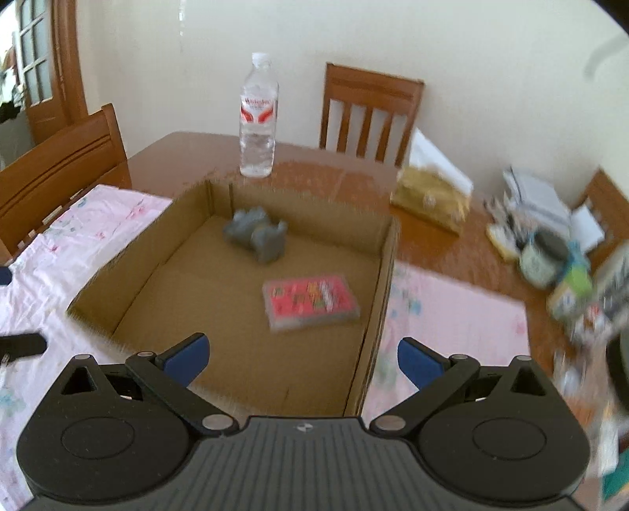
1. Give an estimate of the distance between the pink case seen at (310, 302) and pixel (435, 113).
Looks like 1.08m.
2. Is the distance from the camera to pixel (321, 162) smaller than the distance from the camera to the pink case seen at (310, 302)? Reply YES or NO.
NO
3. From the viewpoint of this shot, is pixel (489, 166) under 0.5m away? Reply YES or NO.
NO
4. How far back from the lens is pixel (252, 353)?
It's about 0.25m away.
